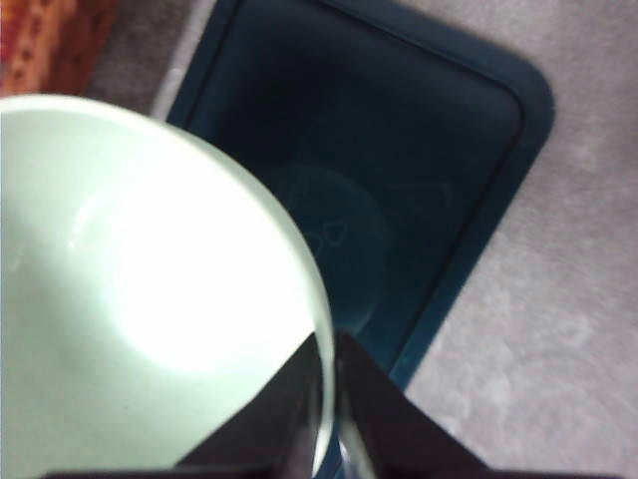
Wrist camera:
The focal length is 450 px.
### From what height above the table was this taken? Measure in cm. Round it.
21 centimetres.

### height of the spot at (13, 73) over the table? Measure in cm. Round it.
6 centimetres.

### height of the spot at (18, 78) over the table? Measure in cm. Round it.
6 centimetres.

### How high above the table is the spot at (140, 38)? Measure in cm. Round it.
0 centimetres.

